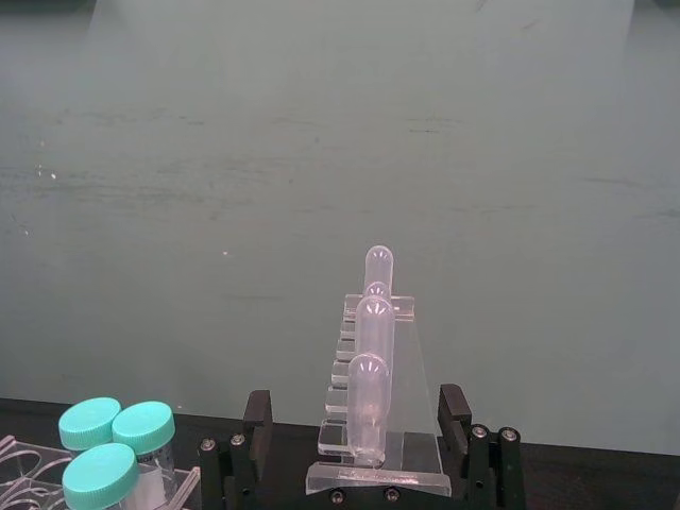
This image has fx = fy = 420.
1. From the camera's point of view, which is nearer: point (429, 352) or point (148, 91)?
a: point (429, 352) b: point (148, 91)
b: point (148, 91)
2. From the camera's point of view, which is nearer: point (97, 337) or point (116, 112)?
a: point (116, 112) b: point (97, 337)
a: point (116, 112)
3. From the camera's point of view, which is nearer: point (588, 147) or point (105, 274)?
a: point (588, 147) b: point (105, 274)
a: point (588, 147)
4. How far away does point (55, 118) sit from the point where this was shot?
a: 73.1 cm b: 518.0 cm c: 140.4 cm d: 269.7 cm
a: 73.1 cm
